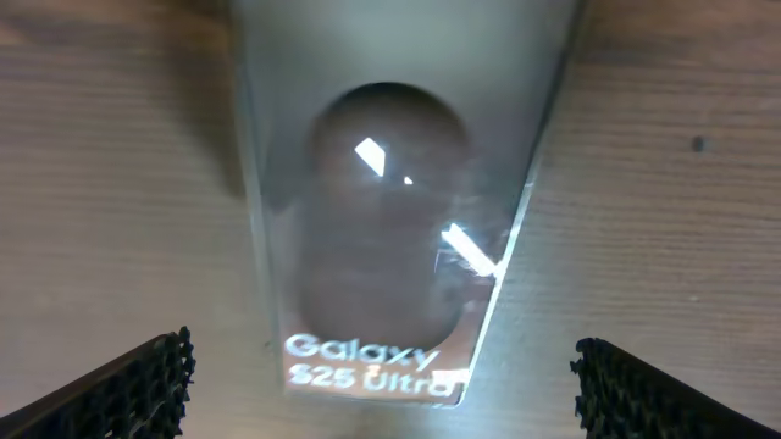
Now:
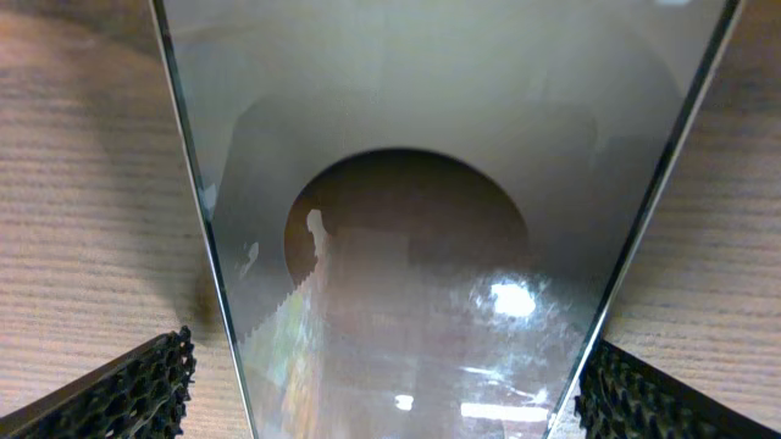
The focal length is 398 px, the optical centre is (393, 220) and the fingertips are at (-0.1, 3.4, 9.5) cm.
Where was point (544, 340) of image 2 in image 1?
[485, 224]
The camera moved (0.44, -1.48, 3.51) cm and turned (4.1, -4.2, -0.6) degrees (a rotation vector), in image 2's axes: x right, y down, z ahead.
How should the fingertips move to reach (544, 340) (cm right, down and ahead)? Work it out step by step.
Same point in image 1: (485, 224)
Lens distortion: small
With the camera's turn undone = (485, 224) rotated by (-4.1, 4.2, 0.6) degrees = (517, 254)
Parallax in y = 254 - 340 = -86 px
Pixels from centre = 254 - 220 = 34 px
Depth = (focal length · move down - pixels from centre · move ahead) / parallax = (398 · (-1.48) - 34 · 3.51) / (-86) = (-589.04 - 119.34) / (-86) = -708.38 / (-86) = 8.2 cm
Right of the camera = (x - centre x) · depth / focal length = (544 - 393) · 8.2 / 398 = 3.1 cm
Down from the camera = (y - centre y) · depth / focal length = (340 - 220) · 8.2 / 398 = 2.5 cm
Offset = (right, down, depth) - fingertips = (3.1, 2.5, 8.2) - (-0.1, 3.4, 9.5) = (3.2, -0.9, -1.3) cm
Between the fingers? maybe
